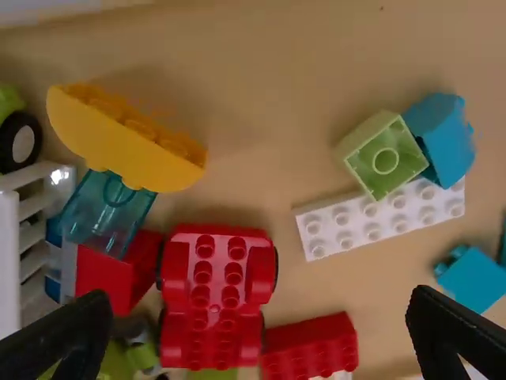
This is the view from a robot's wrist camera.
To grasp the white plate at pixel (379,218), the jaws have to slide right.
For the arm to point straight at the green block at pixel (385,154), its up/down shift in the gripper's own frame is 2.3 centimeters up.
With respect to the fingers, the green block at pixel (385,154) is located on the right.
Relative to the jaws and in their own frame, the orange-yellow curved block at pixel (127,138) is 5.4 centimeters left, 3.8 centimeters up and 5.1 centimeters forward.
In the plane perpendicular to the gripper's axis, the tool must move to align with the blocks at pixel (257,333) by 0.2 centimeters left and 8.0 centimeters down.
